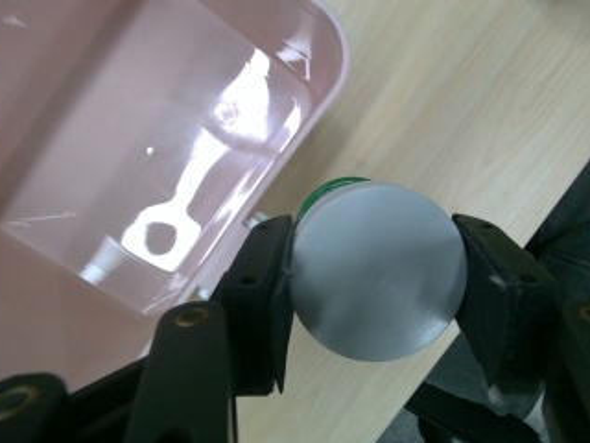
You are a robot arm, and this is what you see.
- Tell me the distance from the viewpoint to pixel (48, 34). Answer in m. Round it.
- 0.27 m
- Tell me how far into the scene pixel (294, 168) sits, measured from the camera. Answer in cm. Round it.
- 30 cm
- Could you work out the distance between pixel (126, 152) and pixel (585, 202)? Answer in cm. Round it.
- 43 cm
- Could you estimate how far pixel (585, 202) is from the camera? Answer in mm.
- 391 mm
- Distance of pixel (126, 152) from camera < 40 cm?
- yes
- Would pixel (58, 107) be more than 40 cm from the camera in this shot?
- no
